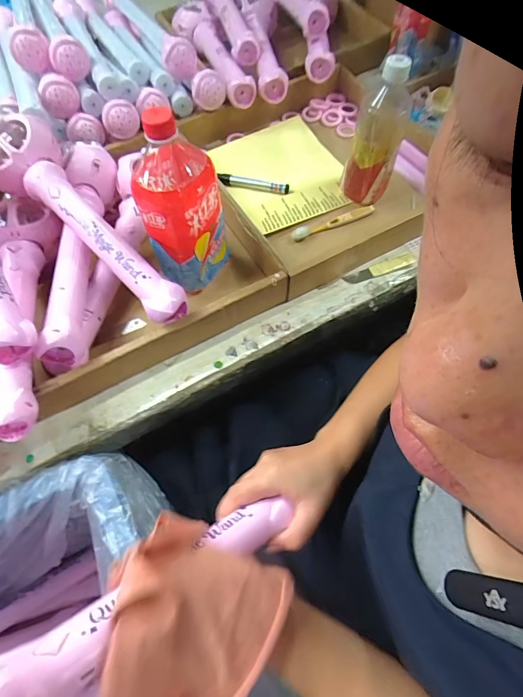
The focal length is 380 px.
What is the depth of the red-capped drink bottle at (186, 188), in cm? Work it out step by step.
Opposite edges: (144, 109), (210, 282)
Physical size across the line of sight ≈ 22.0 cm
Apparent size = √((210 − 144)² + (282 − 109)²) = 185 px
Distance = focal length × physical size ÷ apparent size = 380 × 22.0 ÷ 185 = 45.2 cm
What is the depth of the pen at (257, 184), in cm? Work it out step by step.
Opposite edges: (218, 178), (289, 190)
Physical size across the line of sight ≈ 11.8 cm
Apparent size = √((289 − 218)² + (190 − 178)²) = 72 px
Distance = focal length × physical size ÷ apparent size = 380 × 11.8 ÷ 72 = 62.3 cm
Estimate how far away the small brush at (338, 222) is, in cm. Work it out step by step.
Opposite edges: (292, 237), (374, 207)
Physical size across the line of sight ≈ 13.3 cm
Apparent size = √((374 − 292)² + (237 − 207)²) = 87 px
Distance = focal length × physical size ÷ apparent size = 380 × 13.3 ÷ 87 = 58.1 cm
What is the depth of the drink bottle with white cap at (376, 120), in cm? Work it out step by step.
Opposite edges: (401, 54), (357, 204)
Physical size across the line of sight ≈ 21.7 cm
Apparent size = √((401 − 357)² + (204 − 54)²) = 156 px
Distance = focal length × physical size ÷ apparent size = 380 × 21.7 ÷ 156 = 52.9 cm
